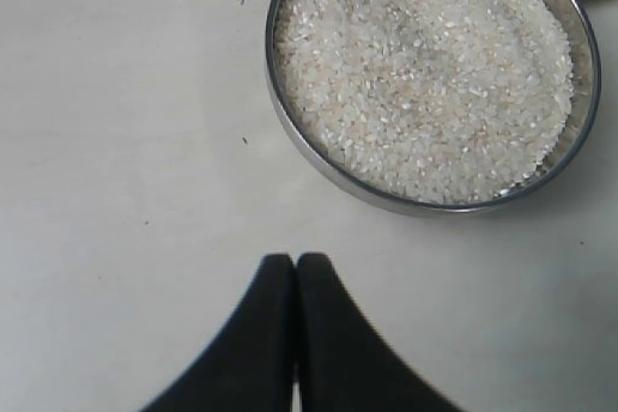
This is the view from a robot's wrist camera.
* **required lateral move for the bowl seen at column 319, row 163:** right
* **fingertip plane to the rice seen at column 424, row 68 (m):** 0.14
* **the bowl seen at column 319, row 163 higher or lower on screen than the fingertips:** higher
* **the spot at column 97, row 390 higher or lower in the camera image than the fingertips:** lower
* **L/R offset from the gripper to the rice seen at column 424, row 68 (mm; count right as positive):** 55
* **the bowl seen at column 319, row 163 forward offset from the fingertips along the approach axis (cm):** 11
